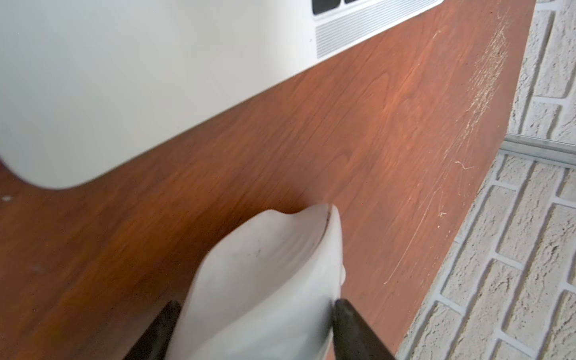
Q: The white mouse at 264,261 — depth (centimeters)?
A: 8.8 centimeters
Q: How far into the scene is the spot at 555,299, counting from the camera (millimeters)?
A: 487 millimeters
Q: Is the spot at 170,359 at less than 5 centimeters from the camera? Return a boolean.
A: false
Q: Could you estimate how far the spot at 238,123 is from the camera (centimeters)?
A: 9.6 centimeters
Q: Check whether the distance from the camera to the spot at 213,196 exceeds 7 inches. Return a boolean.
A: false
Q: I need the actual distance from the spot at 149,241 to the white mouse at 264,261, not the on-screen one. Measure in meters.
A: 0.038 meters
